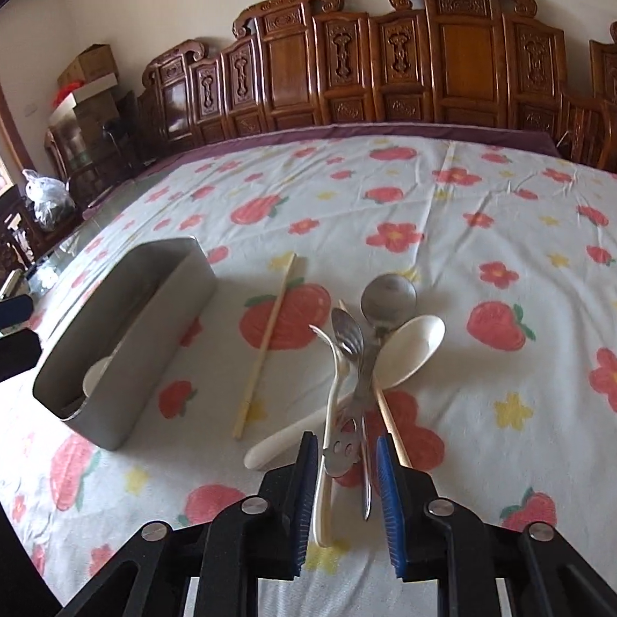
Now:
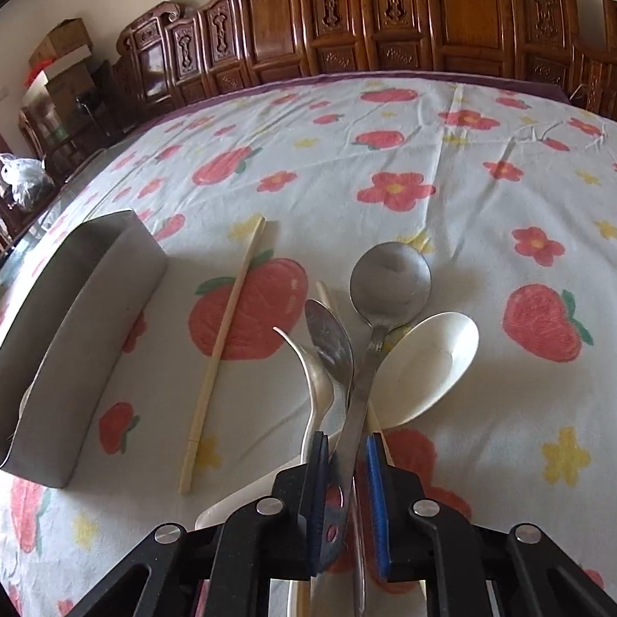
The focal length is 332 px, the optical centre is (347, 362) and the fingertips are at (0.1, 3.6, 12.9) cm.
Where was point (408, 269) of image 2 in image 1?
[401, 290]
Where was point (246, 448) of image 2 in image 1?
[286, 406]
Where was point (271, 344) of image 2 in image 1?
[305, 339]
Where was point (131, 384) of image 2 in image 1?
[190, 368]
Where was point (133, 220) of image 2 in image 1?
[194, 246]
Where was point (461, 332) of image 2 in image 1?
[433, 327]
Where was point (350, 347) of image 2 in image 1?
[362, 340]
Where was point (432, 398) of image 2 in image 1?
[413, 369]
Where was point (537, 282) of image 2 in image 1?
[494, 300]
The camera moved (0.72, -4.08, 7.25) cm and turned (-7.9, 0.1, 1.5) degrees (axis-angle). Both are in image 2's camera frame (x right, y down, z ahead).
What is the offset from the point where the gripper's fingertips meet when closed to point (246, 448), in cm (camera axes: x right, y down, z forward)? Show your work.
In image 1: (286, 406)
Lens distortion: small
Without the rotation = (286, 406) rotated by (7.9, -0.1, -1.5) degrees = (287, 362)
Parallax in y = 362 − 448 = -86 px
Pixels from centre = 362 − 362 = 0 px
Depth = (focal length × move down − pixels from centre × move ahead) ÷ parallax = (332 × (-4.08) − 0 × 7.25) ÷ (-86) = (-1354.56 − 0) ÷ (-86) = -1354.56 ÷ (-86) = 15.8 cm
Right of the camera ≈ -5.0 cm
Down from the camera ≈ 4.3 cm
Offset = (right, down, depth) − fingertips = (-5.0, 4.3, 15.8) − (0.1, 3.6, 12.9) = (-5.1, 0.7, 2.9) cm
Between the fingers? no
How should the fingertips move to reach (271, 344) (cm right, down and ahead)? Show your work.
In image 1: (305, 339)
Lens distortion: small
Without the rotation = (305, 339) rotated by (7.9, -0.1, -1.5) degrees = (302, 293)
Parallax in y = 293 − 344 = -51 px
Pixels from centre = 293 − 362 = -69 px
Depth = (focal length × move down − pixels from centre × move ahead) ÷ parallax = (332 × (-4.08) − (-69) × 7.25) ÷ (-51) = (-1354.56 − (-500.25)) ÷ (-51) = -854.31 ÷ (-51) = 16.8 cm
Right of the camera = (x − centre x) × depth ÷ focal length = (271 − 347) × 16.8 ÷ 332 = -3.8 cm
Down from the camera = (y − centre y) × depth ÷ focal length = (344 − 362) × 16.8 ÷ 332 = -0.9 cm
Offset = (right, down, depth) − fingertips = (-3.8, -0.9, 16.8) − (0.1, 3.6, 12.9) = (-3.9, -4.5, 3.9) cm
Between the fingers? no
